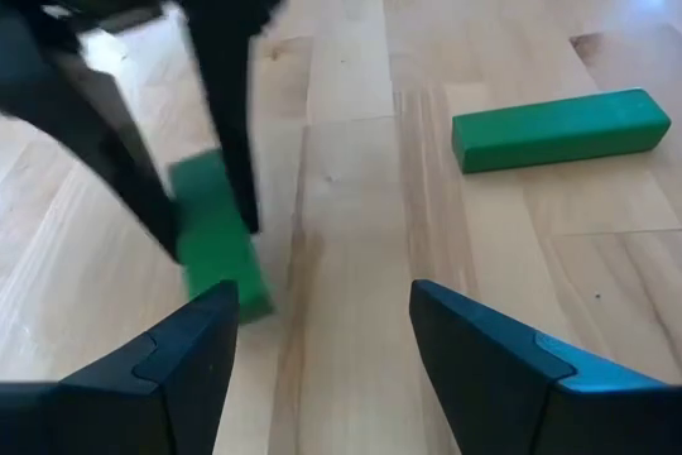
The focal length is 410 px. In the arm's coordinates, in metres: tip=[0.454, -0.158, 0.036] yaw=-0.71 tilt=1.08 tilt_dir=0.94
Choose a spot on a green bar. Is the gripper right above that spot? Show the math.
Green bar: pixel (566, 127)
Going straight down, the gripper lands at: (332, 364)
Gap right in the image ≈ 0.103 m
Gap up in the image ≈ 0.082 m
Image right, in the arm's axes = (cos(yaw), sin(yaw)) = (cos(-0.71), sin(-0.71)) = (0.758, -0.652)
Image up, in the arm's axes = (-sin(yaw), cos(yaw)) = (0.652, 0.758)
Move = gap right * image right + gap up * image up = 0.103 * (0.758, -0.652) + 0.082 * (0.652, 0.758) = (0.132, -0.005) m
Goal = tip + move = (0.454, -0.158) + (0.132, -0.005) = (0.586, -0.163) m
Length of the move = sqrt(0.132^2 + (-0.005)^2) = 0.132 m
Lined up (within 0.02 m)? 0.132 >= 0.02, so no
